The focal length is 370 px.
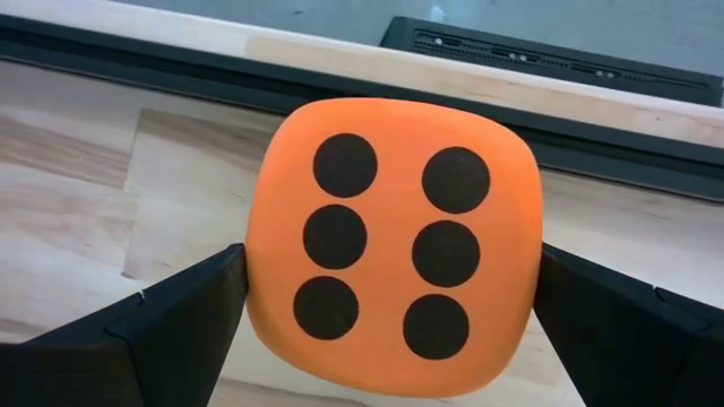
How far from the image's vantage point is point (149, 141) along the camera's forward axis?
18.6 centimetres

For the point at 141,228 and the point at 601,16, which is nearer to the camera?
the point at 601,16

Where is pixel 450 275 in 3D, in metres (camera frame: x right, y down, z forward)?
(0.023, 0.018, 0.093)

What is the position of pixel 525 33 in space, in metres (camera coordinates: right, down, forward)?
(0.077, -0.078, 0.168)

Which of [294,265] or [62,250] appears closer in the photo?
[294,265]

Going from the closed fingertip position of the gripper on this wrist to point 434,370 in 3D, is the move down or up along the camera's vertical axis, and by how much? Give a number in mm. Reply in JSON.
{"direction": "down", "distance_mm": 24}

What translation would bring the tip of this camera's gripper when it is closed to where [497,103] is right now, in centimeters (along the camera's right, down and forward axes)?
(5.0, -6.2, 5.0)

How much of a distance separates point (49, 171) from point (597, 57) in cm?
27.5

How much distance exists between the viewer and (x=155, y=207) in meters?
0.185

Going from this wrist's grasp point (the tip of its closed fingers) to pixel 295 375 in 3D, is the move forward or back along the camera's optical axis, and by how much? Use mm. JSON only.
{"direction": "forward", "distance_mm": 68}

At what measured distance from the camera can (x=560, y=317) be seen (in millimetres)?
90

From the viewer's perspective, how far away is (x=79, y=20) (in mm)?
180

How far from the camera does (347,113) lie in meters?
0.099

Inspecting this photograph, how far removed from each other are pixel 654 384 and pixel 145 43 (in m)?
0.210

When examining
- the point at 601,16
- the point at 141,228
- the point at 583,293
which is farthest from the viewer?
the point at 141,228

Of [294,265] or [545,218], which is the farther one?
[545,218]

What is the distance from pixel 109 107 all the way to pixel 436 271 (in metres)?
0.188

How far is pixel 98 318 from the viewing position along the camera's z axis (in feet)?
0.212

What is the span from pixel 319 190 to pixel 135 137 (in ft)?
0.458

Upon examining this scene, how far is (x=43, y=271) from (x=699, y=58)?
330 millimetres

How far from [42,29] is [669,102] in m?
0.285

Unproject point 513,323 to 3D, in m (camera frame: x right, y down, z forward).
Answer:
(0.039, 0.030, 0.092)

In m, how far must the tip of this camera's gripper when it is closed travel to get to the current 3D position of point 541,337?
0.101

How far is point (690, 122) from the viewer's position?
0.151m

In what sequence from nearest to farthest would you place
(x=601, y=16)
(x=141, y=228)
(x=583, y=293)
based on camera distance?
(x=583, y=293) → (x=601, y=16) → (x=141, y=228)

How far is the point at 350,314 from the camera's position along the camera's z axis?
0.095 metres

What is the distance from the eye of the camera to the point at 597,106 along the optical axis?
155mm
